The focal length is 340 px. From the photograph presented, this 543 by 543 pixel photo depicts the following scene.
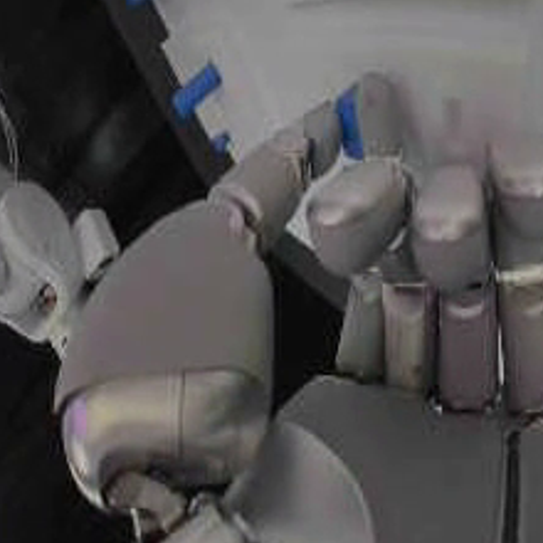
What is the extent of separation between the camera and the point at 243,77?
205 mm

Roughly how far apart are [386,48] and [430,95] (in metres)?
0.02

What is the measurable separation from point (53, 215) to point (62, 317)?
7.8 centimetres

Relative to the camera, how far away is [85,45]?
0.59m

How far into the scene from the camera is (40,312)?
0.30 metres

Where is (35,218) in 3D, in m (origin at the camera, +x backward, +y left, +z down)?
(-0.277, 0.221, -0.029)

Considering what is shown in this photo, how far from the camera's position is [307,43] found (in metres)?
0.14

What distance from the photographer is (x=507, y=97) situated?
79 millimetres

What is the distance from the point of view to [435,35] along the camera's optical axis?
9.1cm

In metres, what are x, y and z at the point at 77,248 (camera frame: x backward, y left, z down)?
(-0.321, 0.198, -0.012)

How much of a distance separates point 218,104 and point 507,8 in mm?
237

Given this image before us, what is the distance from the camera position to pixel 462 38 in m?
0.08

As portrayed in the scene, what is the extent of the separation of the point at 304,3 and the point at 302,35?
15mm

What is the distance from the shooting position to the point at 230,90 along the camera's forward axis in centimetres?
22.8

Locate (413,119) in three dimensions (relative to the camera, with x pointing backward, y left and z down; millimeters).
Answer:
(-115, -54, -46)

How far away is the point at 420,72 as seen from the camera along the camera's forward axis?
0.10 metres
